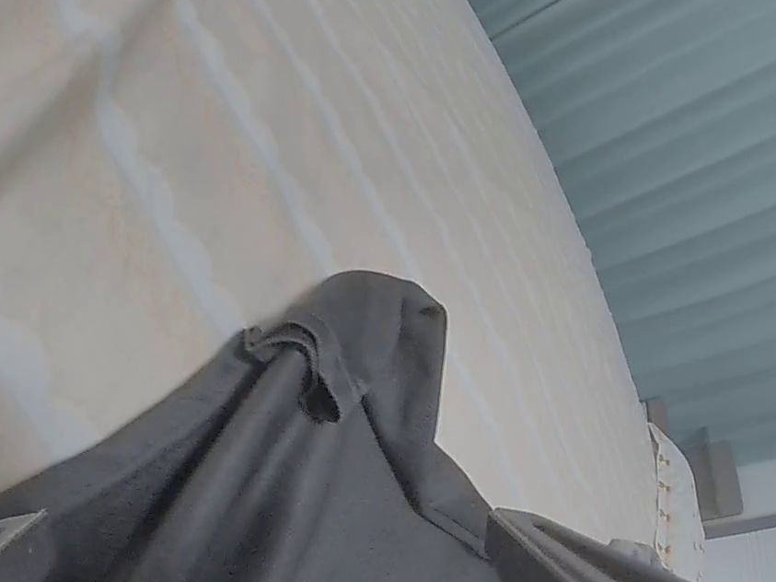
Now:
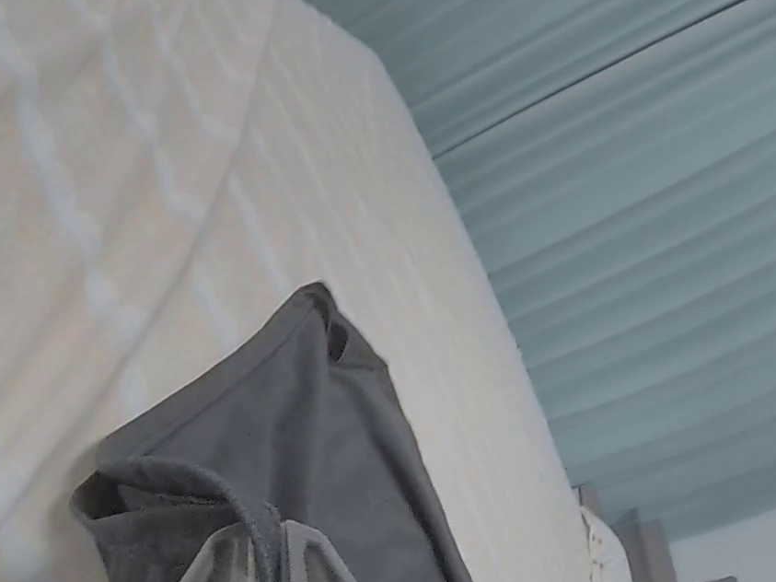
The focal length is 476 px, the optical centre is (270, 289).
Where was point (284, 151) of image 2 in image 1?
out of view
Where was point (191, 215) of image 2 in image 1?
[104, 39]
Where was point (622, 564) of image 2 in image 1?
[689, 488]
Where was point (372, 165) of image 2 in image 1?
[407, 23]
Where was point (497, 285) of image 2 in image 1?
[562, 178]
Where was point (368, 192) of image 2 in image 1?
[401, 50]
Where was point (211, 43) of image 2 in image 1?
out of view
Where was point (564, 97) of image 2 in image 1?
out of view
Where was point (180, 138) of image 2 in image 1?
out of view
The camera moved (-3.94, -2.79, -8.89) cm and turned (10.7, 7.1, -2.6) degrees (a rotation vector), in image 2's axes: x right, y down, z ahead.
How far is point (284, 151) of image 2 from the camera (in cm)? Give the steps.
Match in image 1: out of view, so can't triangulate
Estimated depth ≈ 41.8 cm
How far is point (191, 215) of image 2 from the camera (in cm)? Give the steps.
Match in image 1: (104, 39)
Lens distortion: too large to triangulate
Estimated depth ≈ 26.6 cm
